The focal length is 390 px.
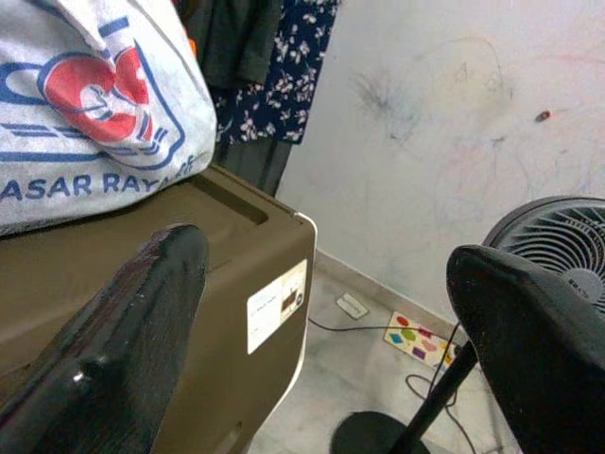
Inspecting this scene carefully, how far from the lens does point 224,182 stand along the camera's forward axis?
0.408 m

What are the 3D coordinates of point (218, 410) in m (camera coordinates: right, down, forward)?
(-0.067, 0.147, 0.301)

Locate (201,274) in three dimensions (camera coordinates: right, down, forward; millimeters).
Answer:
(-26, 13, 99)

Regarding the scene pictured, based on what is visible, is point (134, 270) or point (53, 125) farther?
point (53, 125)

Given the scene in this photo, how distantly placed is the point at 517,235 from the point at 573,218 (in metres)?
0.078

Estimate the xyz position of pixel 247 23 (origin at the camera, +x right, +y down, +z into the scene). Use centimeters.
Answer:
(-12.2, -43.1, 81.8)

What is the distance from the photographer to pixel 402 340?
4.455 feet

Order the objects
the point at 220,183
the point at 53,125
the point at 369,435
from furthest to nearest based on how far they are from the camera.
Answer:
the point at 369,435, the point at 220,183, the point at 53,125

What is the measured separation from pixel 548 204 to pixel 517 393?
23.52 inches

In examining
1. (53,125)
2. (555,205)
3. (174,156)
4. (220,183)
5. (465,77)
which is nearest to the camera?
(53,125)

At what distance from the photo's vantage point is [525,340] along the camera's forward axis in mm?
71

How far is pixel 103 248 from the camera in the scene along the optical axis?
0.277 meters

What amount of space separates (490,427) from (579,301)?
1352 mm

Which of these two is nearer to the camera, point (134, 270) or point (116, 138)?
point (134, 270)

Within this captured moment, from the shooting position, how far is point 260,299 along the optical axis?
317 mm

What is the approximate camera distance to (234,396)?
0.318 meters

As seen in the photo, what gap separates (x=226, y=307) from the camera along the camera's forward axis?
0.279 meters

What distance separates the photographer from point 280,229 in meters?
0.359

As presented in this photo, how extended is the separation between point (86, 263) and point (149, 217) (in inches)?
3.32

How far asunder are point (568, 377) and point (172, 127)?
32.2cm

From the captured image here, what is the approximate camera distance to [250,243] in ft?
1.067

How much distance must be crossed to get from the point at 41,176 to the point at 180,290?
0.221m

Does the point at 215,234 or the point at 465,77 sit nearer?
the point at 215,234
